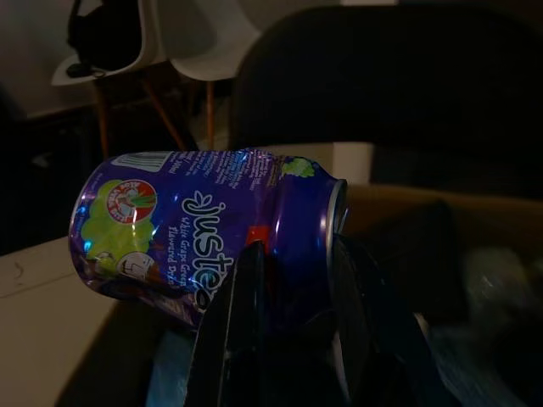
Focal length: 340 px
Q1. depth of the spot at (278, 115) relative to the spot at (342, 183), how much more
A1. around 13.2 inches

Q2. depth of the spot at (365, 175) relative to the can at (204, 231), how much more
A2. around 25.6 inches

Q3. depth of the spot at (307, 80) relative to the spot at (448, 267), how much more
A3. around 6.3 inches

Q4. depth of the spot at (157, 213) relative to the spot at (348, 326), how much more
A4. around 1.4 inches

